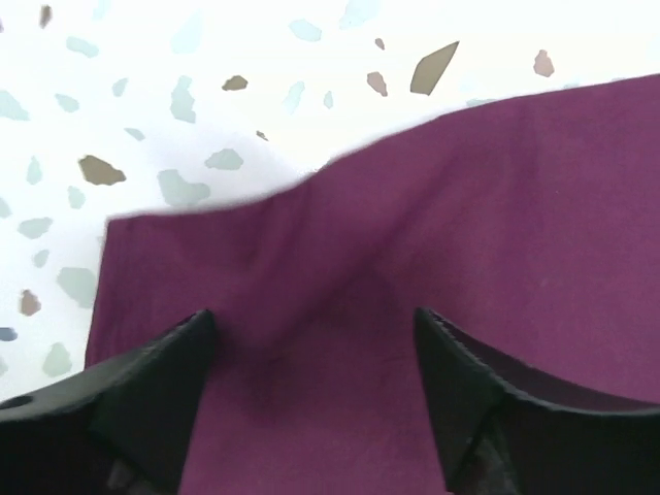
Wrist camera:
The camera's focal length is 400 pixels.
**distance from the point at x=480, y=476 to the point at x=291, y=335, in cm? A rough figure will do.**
Roughly 9 cm.

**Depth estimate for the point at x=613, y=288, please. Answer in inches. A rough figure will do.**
That's 7 in.

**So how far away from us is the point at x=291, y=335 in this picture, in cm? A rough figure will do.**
Depth: 16 cm.

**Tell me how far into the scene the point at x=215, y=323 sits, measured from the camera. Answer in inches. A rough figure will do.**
The point at x=215, y=323 sits about 6 in away.

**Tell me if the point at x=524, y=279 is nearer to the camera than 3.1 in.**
no

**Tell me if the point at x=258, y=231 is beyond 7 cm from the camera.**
yes

